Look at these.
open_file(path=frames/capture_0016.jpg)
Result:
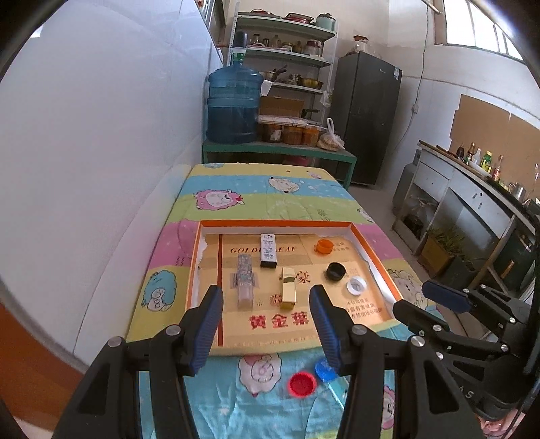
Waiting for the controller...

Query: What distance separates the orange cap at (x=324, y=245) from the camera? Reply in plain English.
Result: The orange cap at (x=324, y=245) lies at roughly 365 millimeters from the camera.
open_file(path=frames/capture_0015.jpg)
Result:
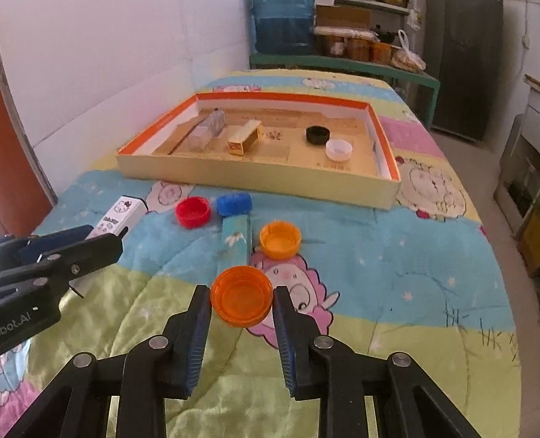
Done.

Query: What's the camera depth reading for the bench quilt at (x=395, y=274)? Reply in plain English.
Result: The distance between the lens and the bench quilt at (x=395, y=274) is 177 millimeters.
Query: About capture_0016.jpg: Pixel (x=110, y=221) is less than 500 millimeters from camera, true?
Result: Yes.
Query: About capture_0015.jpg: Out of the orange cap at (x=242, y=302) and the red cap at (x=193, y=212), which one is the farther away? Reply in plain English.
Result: Of the orange cap at (x=242, y=302) and the red cap at (x=193, y=212), the one sitting further away is the red cap.
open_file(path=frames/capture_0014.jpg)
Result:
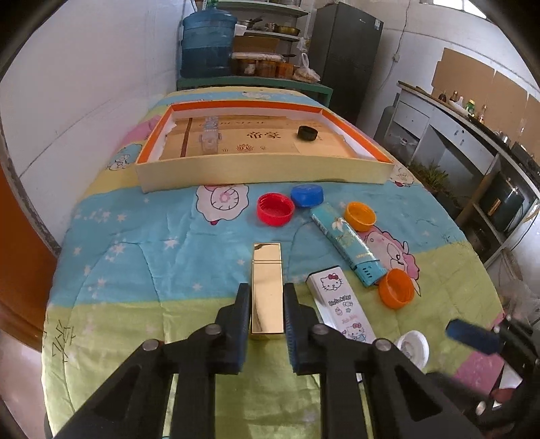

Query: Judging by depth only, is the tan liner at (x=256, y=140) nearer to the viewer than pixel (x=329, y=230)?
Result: No.
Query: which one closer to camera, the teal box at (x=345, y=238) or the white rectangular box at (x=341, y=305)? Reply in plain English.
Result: Comparing the teal box at (x=345, y=238) with the white rectangular box at (x=341, y=305), the nearer to the camera is the white rectangular box.
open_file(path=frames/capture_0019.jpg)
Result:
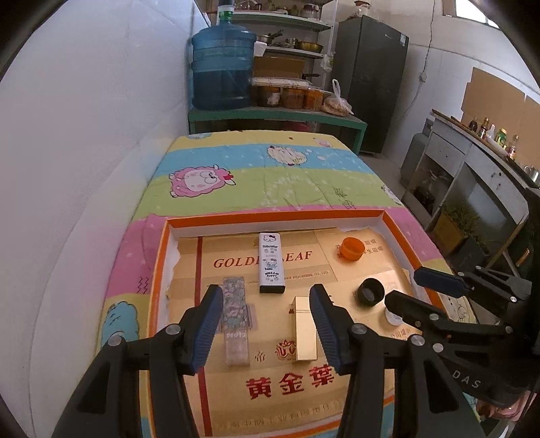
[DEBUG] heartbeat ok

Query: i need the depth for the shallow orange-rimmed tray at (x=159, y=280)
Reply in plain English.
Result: The distance from the camera to the shallow orange-rimmed tray at (x=159, y=280) is 179 millimeters.
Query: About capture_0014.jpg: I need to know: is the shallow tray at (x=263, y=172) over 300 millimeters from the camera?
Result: No.
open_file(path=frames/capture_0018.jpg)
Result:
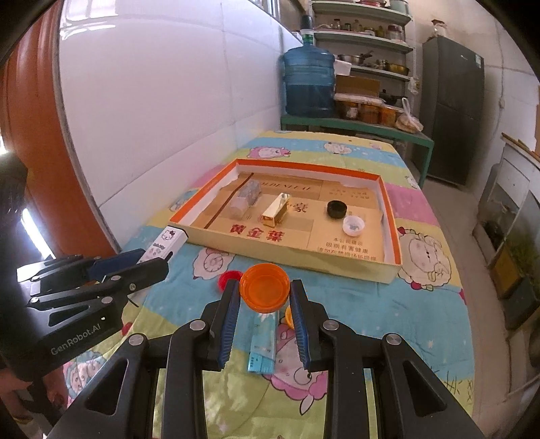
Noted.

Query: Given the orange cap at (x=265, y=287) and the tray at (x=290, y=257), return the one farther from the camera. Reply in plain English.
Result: When the orange cap at (x=265, y=287) and the tray at (x=290, y=257) are compared by camera distance, the farther is the tray.
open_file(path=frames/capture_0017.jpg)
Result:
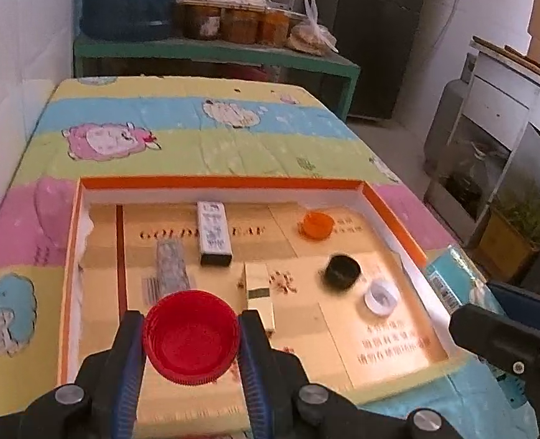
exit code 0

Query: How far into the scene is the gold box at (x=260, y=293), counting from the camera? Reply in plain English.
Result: Judging by eye, the gold box at (x=260, y=293) is 270 millimeters from the camera.
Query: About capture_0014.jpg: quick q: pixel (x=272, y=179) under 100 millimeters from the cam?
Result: No.
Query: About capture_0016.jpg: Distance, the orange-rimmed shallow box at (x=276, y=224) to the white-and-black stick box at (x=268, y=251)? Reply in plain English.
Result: Going straight from the orange-rimmed shallow box at (x=276, y=224) to the white-and-black stick box at (x=268, y=251) covers 68 millimeters.
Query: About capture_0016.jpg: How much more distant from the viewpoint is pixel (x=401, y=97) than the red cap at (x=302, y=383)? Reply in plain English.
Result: The distance from the camera to pixel (x=401, y=97) exceeds that to the red cap at (x=302, y=383) by 1359 millimeters.
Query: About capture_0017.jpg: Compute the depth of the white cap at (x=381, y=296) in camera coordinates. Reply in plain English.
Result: From the lens, the white cap at (x=381, y=296) is about 312 millimeters away.
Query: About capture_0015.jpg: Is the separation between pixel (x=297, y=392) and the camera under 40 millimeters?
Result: No.
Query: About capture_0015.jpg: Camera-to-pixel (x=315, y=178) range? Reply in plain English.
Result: Relative to the camera, pixel (x=315, y=178) sits at a depth of 224 millimeters.
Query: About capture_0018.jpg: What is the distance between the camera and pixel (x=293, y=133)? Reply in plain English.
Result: The distance from the camera to pixel (x=293, y=133) is 704 millimeters.
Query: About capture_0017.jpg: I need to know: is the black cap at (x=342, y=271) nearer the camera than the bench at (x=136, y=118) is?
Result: Yes.
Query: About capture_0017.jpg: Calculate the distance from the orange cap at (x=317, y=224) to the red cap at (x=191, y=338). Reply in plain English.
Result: The straight-line distance between the orange cap at (x=317, y=224) and the red cap at (x=191, y=338) is 262 millimeters.
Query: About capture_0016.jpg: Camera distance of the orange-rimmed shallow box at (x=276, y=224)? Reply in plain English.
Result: The depth of the orange-rimmed shallow box at (x=276, y=224) is 381 millimeters.
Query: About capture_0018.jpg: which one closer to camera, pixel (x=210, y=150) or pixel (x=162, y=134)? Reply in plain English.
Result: Measured from the camera, the closer of pixel (x=210, y=150) and pixel (x=162, y=134) is pixel (x=162, y=134).
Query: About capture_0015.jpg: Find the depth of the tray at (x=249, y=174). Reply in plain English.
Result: Along the camera's viewing axis, the tray at (x=249, y=174) is 235 millimeters out.
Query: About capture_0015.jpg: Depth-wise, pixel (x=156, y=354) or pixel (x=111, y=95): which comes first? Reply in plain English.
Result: Depth-wise, of pixel (x=156, y=354) and pixel (x=111, y=95), the nearer is pixel (x=156, y=354).
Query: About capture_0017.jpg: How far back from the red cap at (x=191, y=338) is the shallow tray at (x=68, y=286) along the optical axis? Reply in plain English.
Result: Behind the red cap at (x=191, y=338), at a greater camera distance, sits the shallow tray at (x=68, y=286), by 105 millimeters.
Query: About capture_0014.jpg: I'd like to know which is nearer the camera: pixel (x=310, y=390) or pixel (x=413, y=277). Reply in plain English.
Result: Measured from the camera, the closer of pixel (x=310, y=390) and pixel (x=413, y=277) is pixel (x=310, y=390).
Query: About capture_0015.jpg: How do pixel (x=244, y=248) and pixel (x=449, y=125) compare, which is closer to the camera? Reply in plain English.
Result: Of pixel (x=244, y=248) and pixel (x=449, y=125), the shallower in depth is pixel (x=244, y=248).
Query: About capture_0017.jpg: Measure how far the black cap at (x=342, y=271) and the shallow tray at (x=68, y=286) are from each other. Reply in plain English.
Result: A straight line from the black cap at (x=342, y=271) to the shallow tray at (x=68, y=286) would be 213 millimeters long.
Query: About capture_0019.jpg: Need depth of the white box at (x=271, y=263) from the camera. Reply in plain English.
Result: The distance between the lens and the white box at (x=271, y=263) is 215 millimeters.
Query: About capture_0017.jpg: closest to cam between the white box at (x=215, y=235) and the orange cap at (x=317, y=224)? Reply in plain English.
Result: Of the white box at (x=215, y=235) and the orange cap at (x=317, y=224), nearest the camera position is the white box.
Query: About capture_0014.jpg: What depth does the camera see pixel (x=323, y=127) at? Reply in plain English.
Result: Seen from the camera, pixel (x=323, y=127) lies at a depth of 343 millimeters.
